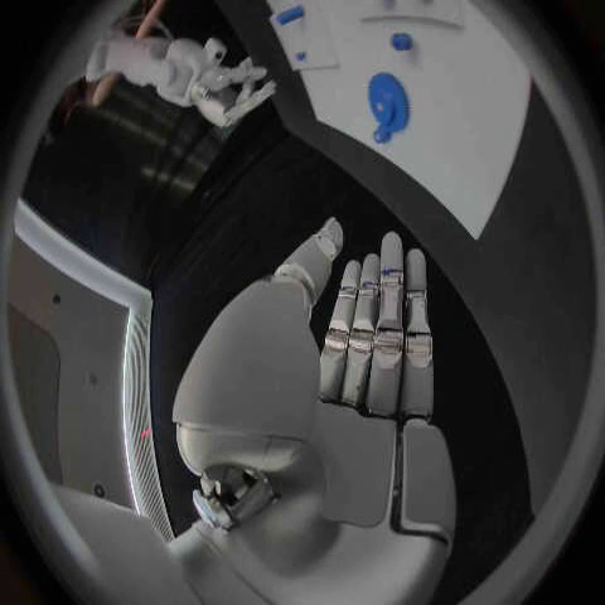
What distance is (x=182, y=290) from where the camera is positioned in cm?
113.1

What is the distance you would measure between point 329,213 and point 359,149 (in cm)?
47.1

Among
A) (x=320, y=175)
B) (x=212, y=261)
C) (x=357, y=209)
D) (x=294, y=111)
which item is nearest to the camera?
(x=294, y=111)

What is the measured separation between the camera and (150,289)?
4.525ft

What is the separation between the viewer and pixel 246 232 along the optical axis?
94.8 centimetres

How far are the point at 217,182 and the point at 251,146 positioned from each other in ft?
1.111

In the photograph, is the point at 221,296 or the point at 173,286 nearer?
the point at 221,296

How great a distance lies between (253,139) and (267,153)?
0.136 m

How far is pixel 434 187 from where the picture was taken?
17.3 centimetres

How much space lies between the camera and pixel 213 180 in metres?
1.086

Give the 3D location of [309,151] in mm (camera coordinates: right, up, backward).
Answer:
(25, 755, -915)

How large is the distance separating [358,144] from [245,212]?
907 mm

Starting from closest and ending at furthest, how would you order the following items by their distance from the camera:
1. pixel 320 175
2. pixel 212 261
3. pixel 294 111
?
pixel 294 111 → pixel 320 175 → pixel 212 261

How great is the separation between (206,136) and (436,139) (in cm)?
130.9

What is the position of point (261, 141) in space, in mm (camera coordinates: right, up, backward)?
(-324, 962, -1043)

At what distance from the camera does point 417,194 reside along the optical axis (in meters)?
0.216

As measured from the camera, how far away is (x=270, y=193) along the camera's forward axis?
951mm

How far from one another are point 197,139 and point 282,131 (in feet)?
2.000

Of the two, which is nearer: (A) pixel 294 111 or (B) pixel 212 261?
(A) pixel 294 111

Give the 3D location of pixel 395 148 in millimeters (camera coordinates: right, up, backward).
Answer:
(133, 185, -196)

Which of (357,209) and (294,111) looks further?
(357,209)

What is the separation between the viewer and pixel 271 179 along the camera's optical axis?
98.3 cm

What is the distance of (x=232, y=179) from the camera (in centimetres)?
114.0
